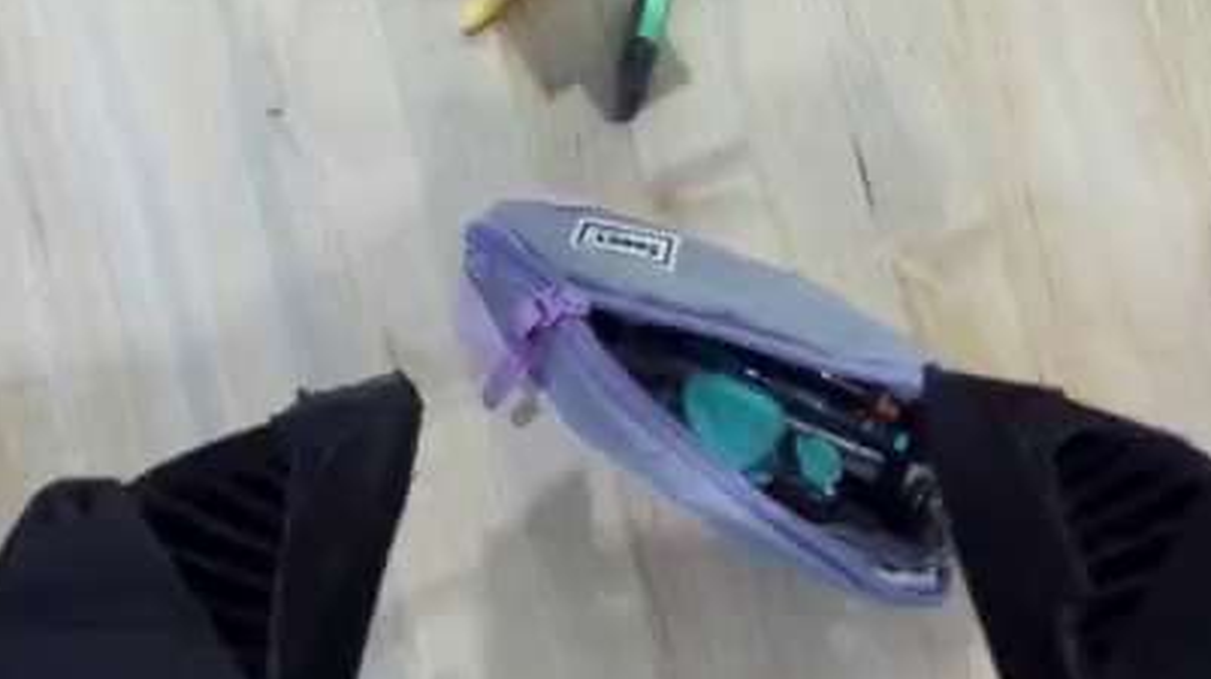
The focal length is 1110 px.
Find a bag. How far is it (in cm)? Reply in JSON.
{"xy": [702, 363], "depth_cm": 42.0}
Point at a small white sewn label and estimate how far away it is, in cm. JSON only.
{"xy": [647, 245], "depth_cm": 39.6}
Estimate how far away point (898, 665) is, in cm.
45.2
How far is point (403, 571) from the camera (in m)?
0.452
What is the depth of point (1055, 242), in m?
0.468
